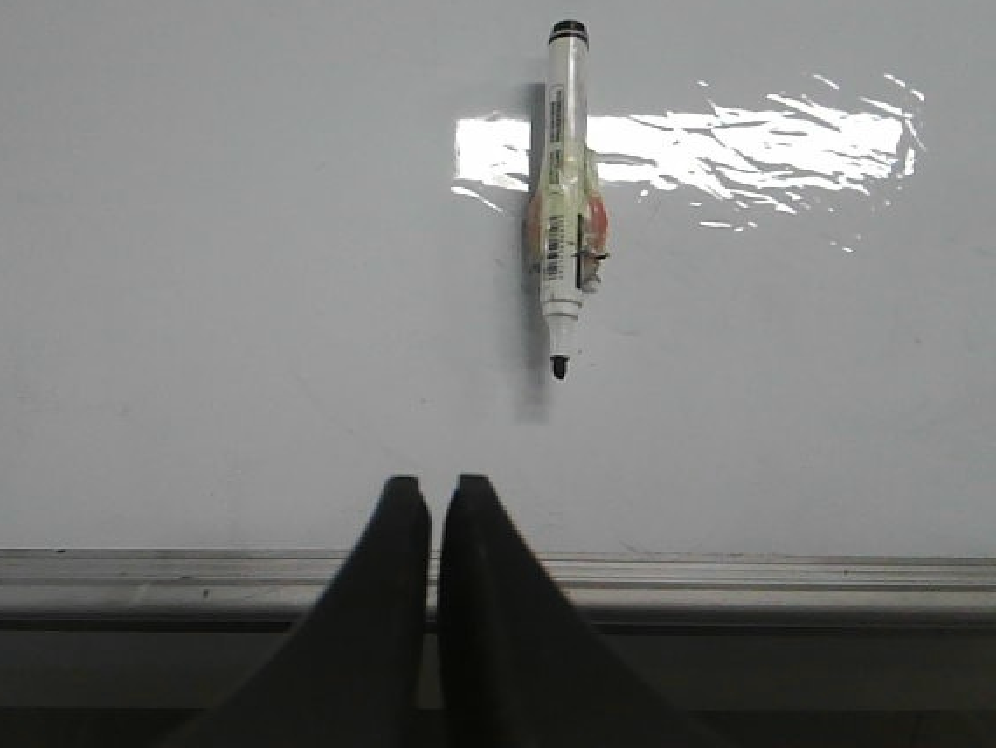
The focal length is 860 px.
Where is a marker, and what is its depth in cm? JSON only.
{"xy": [567, 222], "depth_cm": 29.9}
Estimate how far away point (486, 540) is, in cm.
9.4
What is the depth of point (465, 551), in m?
0.09
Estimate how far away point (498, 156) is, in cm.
33.7
